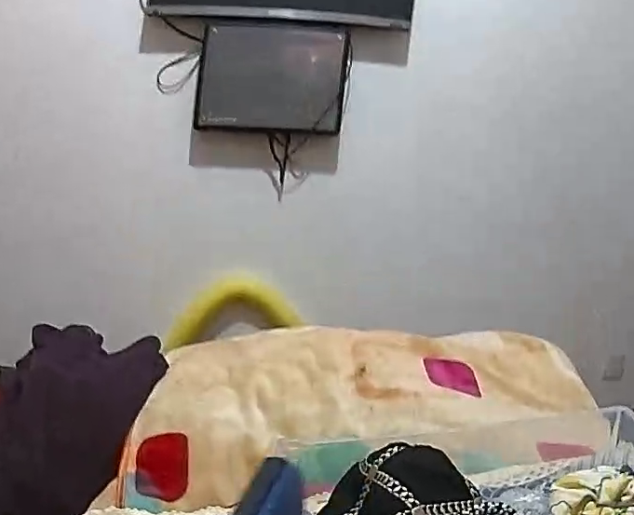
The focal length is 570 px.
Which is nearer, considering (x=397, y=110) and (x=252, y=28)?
(x=252, y=28)

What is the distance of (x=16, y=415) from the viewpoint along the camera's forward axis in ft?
2.37

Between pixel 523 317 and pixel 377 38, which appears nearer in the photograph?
pixel 377 38

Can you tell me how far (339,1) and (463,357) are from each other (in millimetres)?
1045

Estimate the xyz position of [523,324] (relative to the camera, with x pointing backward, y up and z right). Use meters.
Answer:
(-1.748, -0.213, 0.662)

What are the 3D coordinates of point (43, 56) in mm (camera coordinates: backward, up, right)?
(-1470, 585, -831)

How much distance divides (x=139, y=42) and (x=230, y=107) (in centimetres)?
35.6

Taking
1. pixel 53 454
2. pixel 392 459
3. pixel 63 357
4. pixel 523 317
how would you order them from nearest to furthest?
1. pixel 392 459
2. pixel 53 454
3. pixel 63 357
4. pixel 523 317

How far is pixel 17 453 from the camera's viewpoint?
67.0cm

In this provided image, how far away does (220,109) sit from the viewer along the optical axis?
148.2 centimetres

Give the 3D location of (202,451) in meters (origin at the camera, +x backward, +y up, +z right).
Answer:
(-0.677, -0.232, -0.151)

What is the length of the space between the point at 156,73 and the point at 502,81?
1.01 m

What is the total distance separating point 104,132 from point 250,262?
1.877 ft

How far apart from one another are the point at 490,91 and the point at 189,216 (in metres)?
0.94

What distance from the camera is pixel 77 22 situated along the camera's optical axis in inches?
57.73

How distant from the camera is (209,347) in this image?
939 mm

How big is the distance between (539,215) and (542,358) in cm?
86.6

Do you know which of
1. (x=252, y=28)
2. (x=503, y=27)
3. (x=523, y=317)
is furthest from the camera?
(x=523, y=317)

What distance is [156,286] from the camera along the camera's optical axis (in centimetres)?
161.9

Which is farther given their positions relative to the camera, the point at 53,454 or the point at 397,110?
the point at 397,110

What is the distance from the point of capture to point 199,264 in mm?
1621

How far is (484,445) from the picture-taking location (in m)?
0.37

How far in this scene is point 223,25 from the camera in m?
1.45
